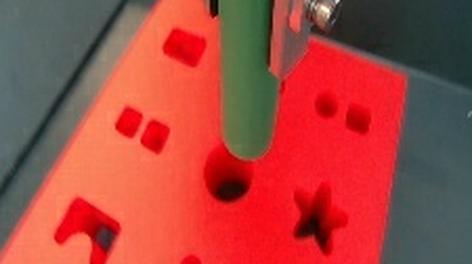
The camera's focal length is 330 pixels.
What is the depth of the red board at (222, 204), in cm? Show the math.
Real size ≈ 22.9 cm
Edges: (68, 147), (379, 263)
Size in pixels = √((379 - 68)² + (263 - 147)²) = 332 px
Distance = focal length × real size / size in pixels = 330 × 22.9 / 332 = 22.8 cm
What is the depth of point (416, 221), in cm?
26.4
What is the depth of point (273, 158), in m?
0.24
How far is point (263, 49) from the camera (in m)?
0.14
